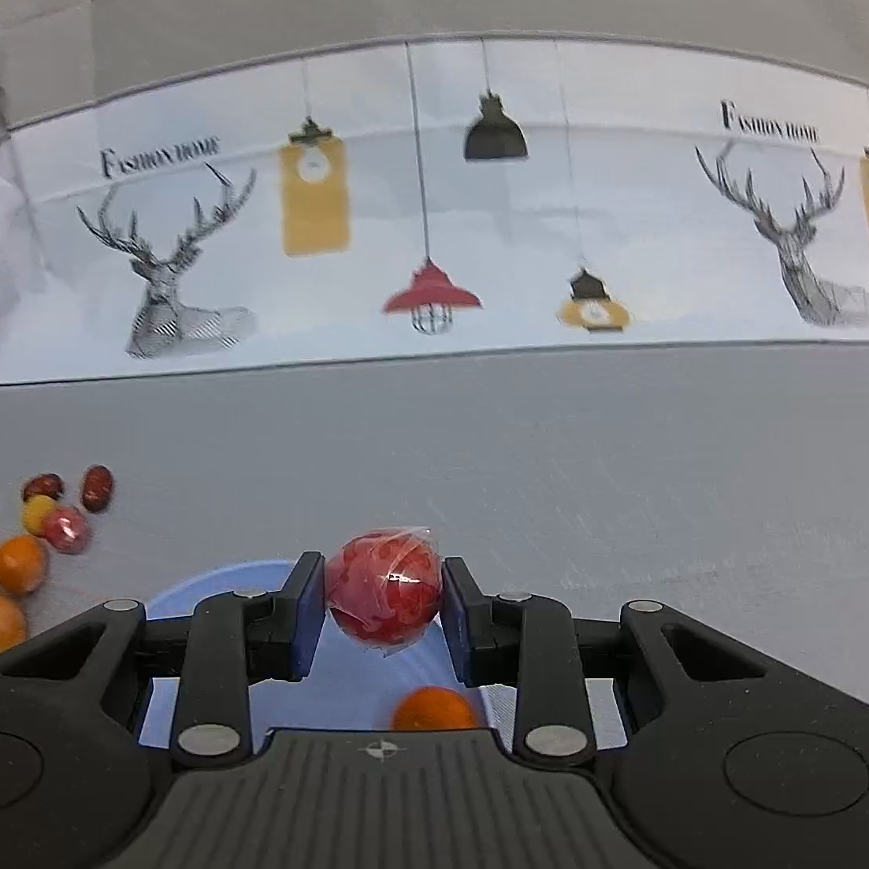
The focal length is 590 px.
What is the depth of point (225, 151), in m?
0.509
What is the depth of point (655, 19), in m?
0.418
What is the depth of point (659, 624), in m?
0.082
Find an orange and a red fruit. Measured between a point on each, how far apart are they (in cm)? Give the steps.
Orange: at (435, 708), depth ≈ 22.5 cm
Red fruit: at (382, 587), depth ≈ 12.6 cm
Gap across the image ≈ 8.4 cm
Depth gap = 22.5 - 12.6 = 9.9 cm
Distance = √(gap across the image² + depth gap²) = √(8.4² + 9.9²) = 13.0 cm
